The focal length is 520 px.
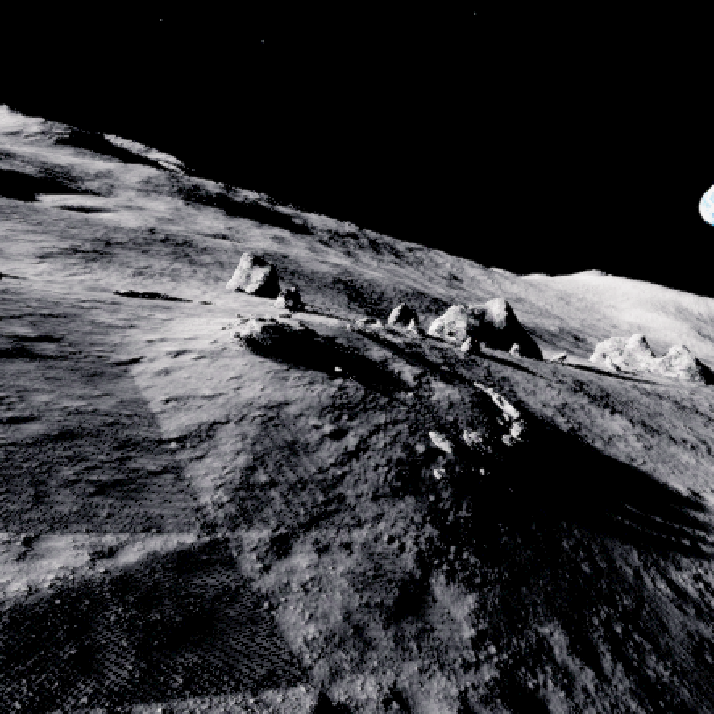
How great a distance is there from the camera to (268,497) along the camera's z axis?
12.4 m

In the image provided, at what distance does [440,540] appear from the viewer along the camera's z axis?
13.3 m

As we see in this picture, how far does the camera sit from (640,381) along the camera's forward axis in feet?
210

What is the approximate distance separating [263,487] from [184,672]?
5.89 metres

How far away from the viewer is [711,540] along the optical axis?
20.2 m

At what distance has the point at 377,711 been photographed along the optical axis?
7514 mm

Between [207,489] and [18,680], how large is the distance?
6.17 meters

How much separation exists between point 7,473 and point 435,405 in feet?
49.0

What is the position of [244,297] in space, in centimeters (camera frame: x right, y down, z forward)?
(-1148, -645, 5516)

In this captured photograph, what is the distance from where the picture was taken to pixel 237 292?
197ft

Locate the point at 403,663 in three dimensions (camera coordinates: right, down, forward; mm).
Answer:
(819, 4871, 8823)

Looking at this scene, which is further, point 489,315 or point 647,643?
point 489,315

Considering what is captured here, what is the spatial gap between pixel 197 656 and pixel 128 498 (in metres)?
4.26

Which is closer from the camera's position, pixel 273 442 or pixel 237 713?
pixel 237 713

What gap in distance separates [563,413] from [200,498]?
2722 cm

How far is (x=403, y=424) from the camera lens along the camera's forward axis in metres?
18.8

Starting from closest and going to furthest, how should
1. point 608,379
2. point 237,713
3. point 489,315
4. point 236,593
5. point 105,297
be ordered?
point 237,713 → point 236,593 → point 105,297 → point 608,379 → point 489,315

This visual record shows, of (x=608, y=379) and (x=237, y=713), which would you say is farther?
(x=608, y=379)

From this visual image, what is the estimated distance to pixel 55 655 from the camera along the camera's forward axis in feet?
20.5

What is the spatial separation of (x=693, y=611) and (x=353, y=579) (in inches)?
427

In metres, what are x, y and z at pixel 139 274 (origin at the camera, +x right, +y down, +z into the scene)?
(-22.95, -9.09, 57.60)

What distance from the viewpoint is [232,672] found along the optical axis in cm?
719

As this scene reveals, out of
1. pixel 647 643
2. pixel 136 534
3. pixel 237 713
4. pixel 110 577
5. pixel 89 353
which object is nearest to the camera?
pixel 237 713
